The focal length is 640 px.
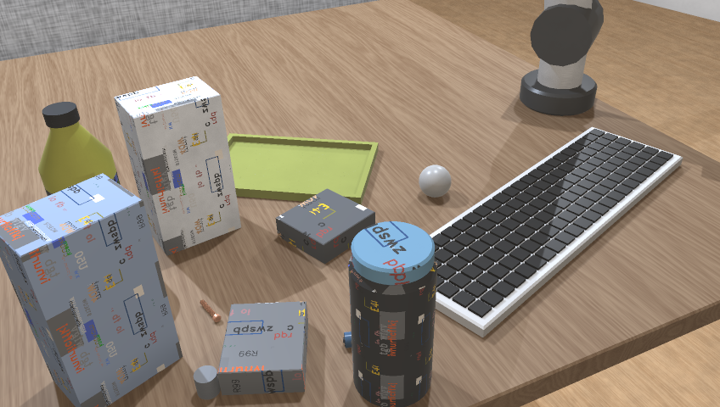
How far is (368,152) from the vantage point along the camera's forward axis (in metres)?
0.884

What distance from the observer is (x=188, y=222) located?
70.1 cm

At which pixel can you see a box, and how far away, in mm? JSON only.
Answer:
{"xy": [181, 162], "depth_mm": 662}

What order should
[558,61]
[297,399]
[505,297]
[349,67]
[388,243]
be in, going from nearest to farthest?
[388,243] < [297,399] < [505,297] < [558,61] < [349,67]

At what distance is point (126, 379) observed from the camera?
54.0 cm

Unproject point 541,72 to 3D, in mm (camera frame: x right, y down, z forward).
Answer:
(278, -201, 979)

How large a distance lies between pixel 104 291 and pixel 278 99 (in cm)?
60.8

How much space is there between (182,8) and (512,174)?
0.833 meters

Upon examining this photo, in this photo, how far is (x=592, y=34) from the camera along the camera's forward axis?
2.935ft

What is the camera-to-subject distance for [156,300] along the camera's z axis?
0.532 meters

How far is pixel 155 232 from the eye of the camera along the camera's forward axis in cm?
71.3

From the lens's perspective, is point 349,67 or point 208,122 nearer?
point 208,122

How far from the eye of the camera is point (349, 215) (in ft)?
2.343

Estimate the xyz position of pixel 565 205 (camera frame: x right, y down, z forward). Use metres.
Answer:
(0.237, 0.002, 0.738)

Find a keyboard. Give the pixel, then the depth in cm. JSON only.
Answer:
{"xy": [540, 225], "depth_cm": 70.7}

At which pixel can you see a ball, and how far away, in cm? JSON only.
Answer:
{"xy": [435, 181], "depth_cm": 76.4}

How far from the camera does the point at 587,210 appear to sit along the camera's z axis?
73.4 centimetres

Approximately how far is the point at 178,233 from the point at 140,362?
18.7cm

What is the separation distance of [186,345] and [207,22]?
93.8 cm

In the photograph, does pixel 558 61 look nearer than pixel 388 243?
No
